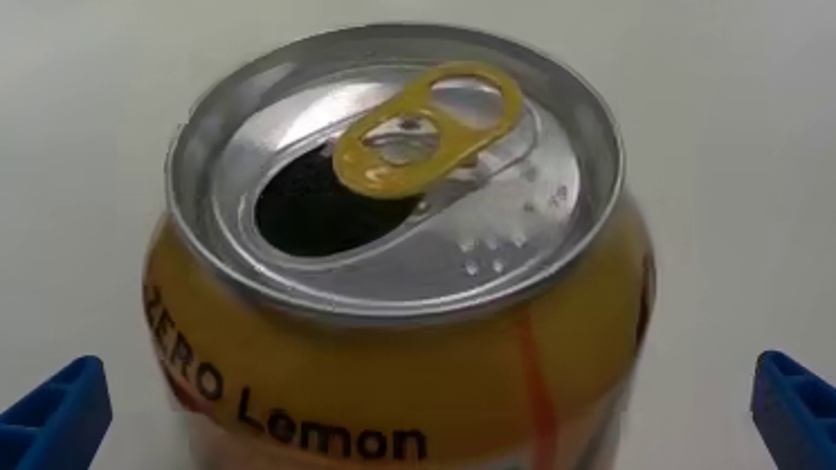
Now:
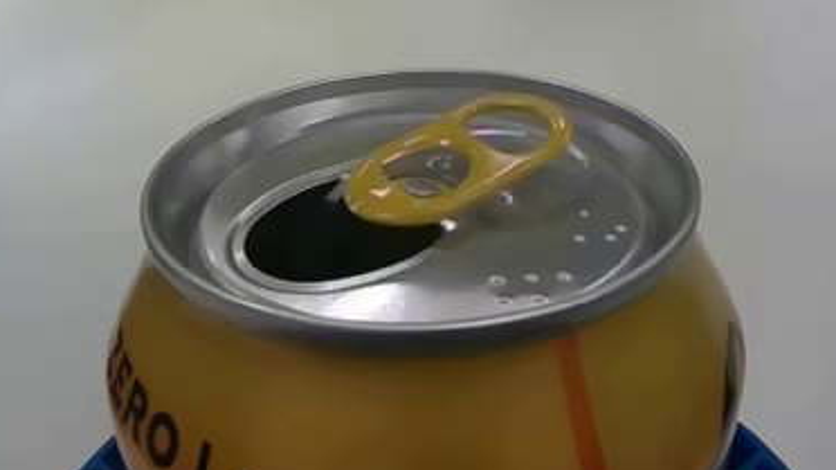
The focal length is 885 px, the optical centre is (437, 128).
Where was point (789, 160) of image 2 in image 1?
[720, 100]
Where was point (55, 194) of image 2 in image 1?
[52, 137]
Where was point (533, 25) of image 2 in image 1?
out of view
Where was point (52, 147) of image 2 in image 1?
[47, 95]
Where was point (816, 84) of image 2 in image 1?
[747, 34]
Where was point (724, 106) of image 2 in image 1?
[664, 54]
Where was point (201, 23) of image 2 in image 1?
out of view
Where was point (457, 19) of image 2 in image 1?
out of view
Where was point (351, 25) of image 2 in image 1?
out of view
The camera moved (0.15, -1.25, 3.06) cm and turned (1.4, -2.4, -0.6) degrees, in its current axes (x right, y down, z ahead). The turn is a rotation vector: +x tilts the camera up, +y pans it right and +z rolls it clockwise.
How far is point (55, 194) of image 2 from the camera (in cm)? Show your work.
Match in image 1: (52, 137)
Lens distortion: small
With the camera's turn undone = (52, 137) rotated by (-1.4, 2.4, 0.6) degrees = (95, 155)
Parallax in x = 95 − 55 = 40 px
Pixels from centre = 95 − 437 = -342 px
Depth = (focal length × move right − pixels from centre × move ahead) / parallax = (885 × 0.15 − (-342) × 3.06) / 40 = (132.75 − (-1046.52)) / 40 = 1179.27 / 40 = 29.5 cm
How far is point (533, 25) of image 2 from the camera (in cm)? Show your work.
Match in image 1: out of view, so can't triangulate
Depth by eye ≈ 37.5 cm
